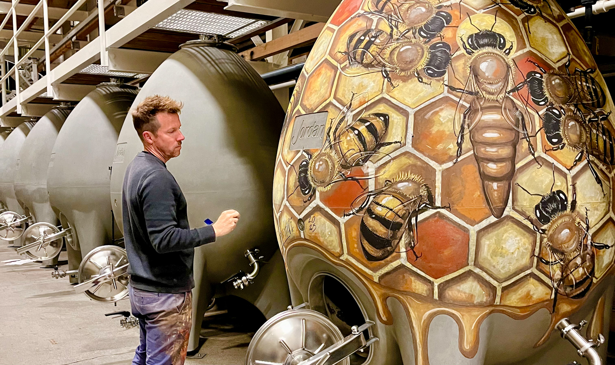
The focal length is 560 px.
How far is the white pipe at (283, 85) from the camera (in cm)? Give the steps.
Edges: (269, 88), (295, 82)
True size ≈ 25.0 cm
Size in pixels = sqrt((295 - 269)^2 + (88 - 82)^2) = 27 px
Distance from the camera = focal length * true size / size in pixels = 560 * 25.0 / 27 = 518.5 cm
